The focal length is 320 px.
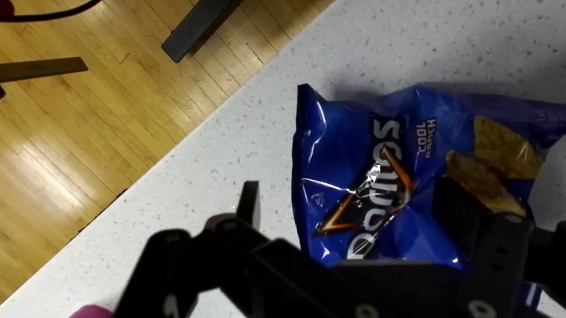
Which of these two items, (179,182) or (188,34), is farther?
(188,34)

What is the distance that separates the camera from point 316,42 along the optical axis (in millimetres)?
192

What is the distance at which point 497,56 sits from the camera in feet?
0.587

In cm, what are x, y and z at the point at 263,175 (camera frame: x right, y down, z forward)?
(-1.6, 1.4, 23.3)

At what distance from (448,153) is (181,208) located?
196mm

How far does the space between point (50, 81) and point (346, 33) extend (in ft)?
4.796

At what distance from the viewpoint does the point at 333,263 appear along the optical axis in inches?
7.60

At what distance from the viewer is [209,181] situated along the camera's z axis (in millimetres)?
243

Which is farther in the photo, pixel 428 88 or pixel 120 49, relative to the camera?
pixel 120 49

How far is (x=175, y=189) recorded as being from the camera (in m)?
0.251

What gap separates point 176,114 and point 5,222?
3.840ft

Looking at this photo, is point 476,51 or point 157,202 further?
point 157,202

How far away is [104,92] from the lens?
1.243m

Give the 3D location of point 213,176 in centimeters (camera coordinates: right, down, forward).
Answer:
(-5.4, 1.6, 24.1)

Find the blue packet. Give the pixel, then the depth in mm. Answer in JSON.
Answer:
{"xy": [393, 181], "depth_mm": 180}

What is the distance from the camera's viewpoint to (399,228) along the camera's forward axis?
0.184m

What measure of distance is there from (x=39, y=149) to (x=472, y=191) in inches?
67.11

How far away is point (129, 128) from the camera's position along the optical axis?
1283 mm
